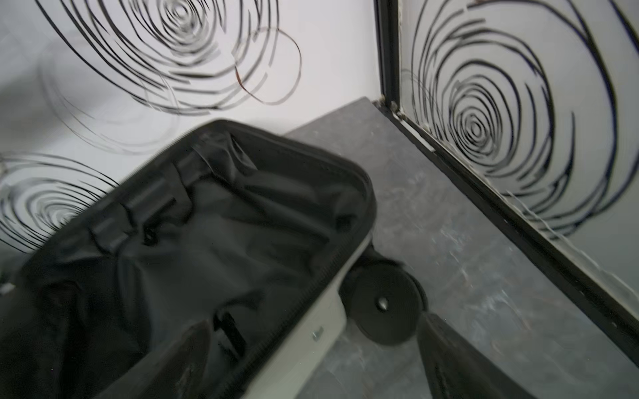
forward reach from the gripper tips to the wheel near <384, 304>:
0.062 m
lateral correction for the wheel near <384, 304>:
right
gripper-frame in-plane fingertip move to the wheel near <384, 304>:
right: 0.055 m, down: 0.062 m
